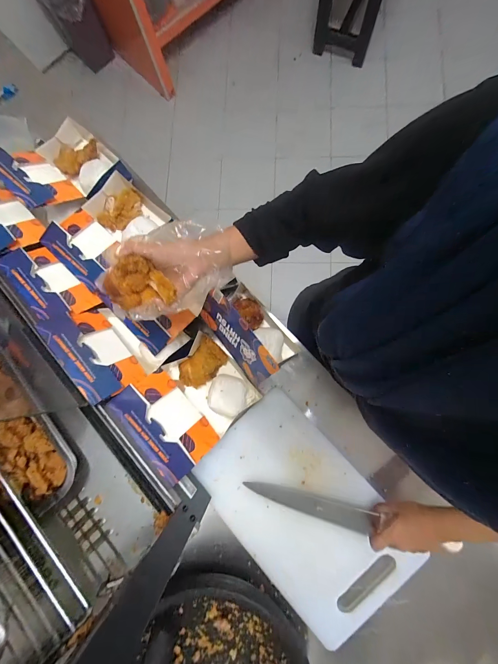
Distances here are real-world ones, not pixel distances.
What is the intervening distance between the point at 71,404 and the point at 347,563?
0.565 meters

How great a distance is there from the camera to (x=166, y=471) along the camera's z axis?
427 millimetres

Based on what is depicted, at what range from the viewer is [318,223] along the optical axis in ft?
1.218

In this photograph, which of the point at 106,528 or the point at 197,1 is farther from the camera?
the point at 197,1

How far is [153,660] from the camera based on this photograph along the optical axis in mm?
447

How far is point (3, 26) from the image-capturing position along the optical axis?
61.55 inches

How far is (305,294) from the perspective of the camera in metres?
0.832

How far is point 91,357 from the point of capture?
0.458 meters

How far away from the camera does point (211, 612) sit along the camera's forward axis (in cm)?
46.3

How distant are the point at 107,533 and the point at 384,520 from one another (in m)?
0.438

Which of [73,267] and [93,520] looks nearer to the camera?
[93,520]

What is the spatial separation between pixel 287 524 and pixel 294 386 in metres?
0.252

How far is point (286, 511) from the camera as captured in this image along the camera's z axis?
50.0 cm

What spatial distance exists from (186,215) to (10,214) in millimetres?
1378

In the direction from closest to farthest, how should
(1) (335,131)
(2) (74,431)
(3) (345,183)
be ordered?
(3) (345,183) < (2) (74,431) < (1) (335,131)

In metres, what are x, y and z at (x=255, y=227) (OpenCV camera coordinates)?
(0.010, -0.154, 0.393)

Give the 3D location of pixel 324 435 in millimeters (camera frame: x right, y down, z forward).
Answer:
(146, 201, 519)

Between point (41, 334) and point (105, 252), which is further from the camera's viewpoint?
point (105, 252)

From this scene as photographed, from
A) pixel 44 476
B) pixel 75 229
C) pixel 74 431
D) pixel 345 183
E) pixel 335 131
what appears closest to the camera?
pixel 345 183

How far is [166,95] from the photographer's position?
1.643m

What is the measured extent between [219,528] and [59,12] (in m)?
2.489

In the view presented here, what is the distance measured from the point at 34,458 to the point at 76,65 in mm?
2336

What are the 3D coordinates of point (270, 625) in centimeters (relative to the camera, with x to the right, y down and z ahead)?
(3.6, 48.8, 44.5)
